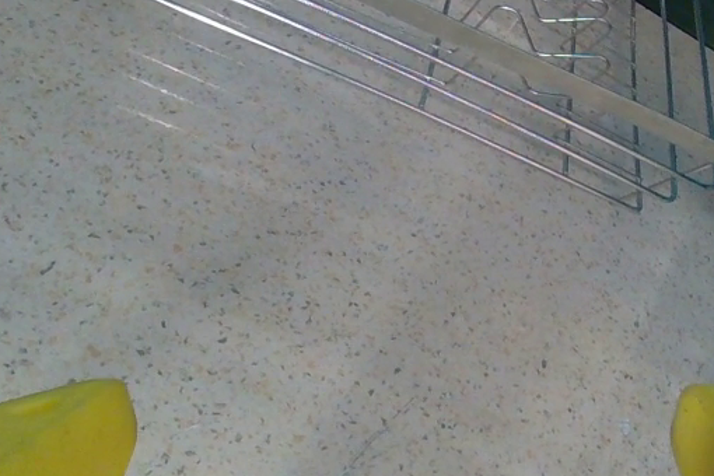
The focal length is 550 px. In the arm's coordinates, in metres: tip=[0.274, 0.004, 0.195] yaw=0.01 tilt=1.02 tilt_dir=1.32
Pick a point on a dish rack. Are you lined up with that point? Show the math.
Dish rack: pixel (510, 3)
Going straight down, the gripper lands at: (240, 466)
Gap right in the image ≈ 0.173 m
Gap up in the image ≈ 0.366 m
Image right, in the arm's axes = (cos(yaw), sin(yaw)) = (cos(0.01), sin(0.01)) = (1.000, 0.010)
Image up, in the arm's axes = (-sin(yaw), cos(yaw)) = (-0.010, 1.000)
Move = gap right × image right + gap up × image up = 0.173 × (1.000, 0.010) + 0.366 × (-0.010, 1.000) = (0.169, 0.368) m
New position = tip + move = (0.274, 0.004) + (0.169, 0.368) = (0.443, 0.372) m
Distance to move = √(0.169² + 0.368²) = 0.405 m
Lined up (within 0.02 m)? 0.405 ≥ 0.02, so no
